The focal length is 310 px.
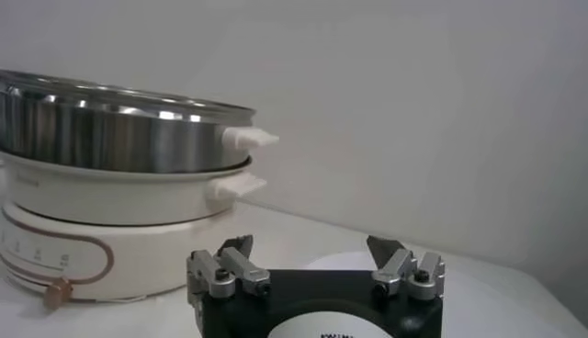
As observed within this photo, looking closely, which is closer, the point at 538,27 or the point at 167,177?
the point at 167,177

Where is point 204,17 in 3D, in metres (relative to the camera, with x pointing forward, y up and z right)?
(0.678, 0.346, -0.208)

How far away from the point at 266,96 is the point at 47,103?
0.435m

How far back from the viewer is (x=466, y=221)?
1.947 ft

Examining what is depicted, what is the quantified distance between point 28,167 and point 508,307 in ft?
2.024

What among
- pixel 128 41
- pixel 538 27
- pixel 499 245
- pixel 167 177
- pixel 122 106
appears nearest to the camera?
pixel 122 106

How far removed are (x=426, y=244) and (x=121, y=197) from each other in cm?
55.6

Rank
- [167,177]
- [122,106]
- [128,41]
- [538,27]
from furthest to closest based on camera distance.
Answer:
1. [128,41]
2. [538,27]
3. [167,177]
4. [122,106]

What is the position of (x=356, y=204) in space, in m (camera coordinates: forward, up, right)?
(0.647, -0.067, 0.126)

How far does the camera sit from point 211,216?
0.369 meters

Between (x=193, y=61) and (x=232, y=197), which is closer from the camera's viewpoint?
(x=232, y=197)

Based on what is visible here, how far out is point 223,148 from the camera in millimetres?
352

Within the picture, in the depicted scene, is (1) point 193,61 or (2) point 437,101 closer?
(2) point 437,101

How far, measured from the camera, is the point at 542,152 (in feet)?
1.766

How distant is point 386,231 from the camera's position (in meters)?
0.639

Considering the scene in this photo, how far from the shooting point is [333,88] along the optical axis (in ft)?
2.041

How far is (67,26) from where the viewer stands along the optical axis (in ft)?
2.584

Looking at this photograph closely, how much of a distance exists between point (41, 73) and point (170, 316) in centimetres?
87.9

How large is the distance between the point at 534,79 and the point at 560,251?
0.317 m

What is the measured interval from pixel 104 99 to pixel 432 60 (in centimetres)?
53.4

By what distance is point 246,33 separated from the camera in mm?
656

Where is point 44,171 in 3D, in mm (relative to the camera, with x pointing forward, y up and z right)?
(287, 1, -241)

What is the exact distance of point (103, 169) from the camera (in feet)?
0.942
